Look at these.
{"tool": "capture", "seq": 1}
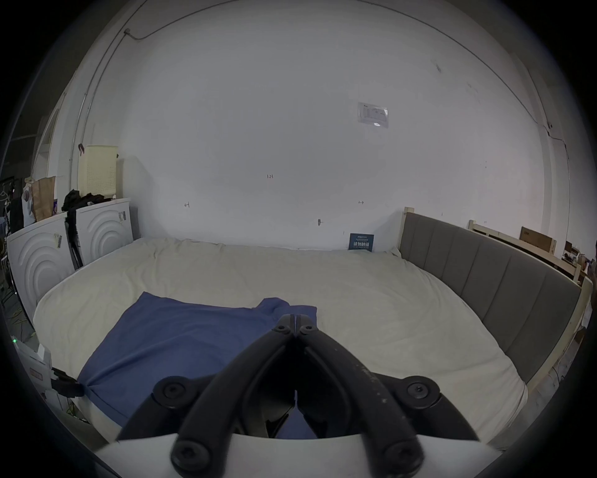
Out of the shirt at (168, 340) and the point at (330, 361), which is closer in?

the point at (330, 361)

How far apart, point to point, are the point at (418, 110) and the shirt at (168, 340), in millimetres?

1877 mm

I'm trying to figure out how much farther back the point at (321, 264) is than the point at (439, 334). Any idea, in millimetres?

534 mm

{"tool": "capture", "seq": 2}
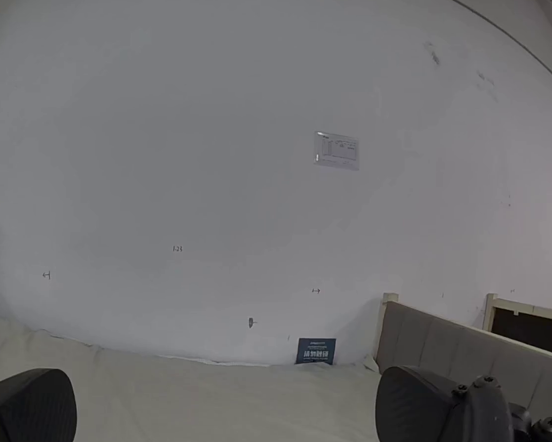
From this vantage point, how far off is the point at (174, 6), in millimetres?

1208 mm

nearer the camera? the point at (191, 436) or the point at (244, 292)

the point at (191, 436)

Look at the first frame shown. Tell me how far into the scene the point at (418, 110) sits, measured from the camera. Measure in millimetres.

905 mm

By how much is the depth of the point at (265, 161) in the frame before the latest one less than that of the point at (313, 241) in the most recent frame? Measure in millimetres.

161 mm

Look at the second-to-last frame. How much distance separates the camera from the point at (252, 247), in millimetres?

1091 mm

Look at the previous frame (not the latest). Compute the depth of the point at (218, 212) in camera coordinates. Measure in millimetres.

1157 mm

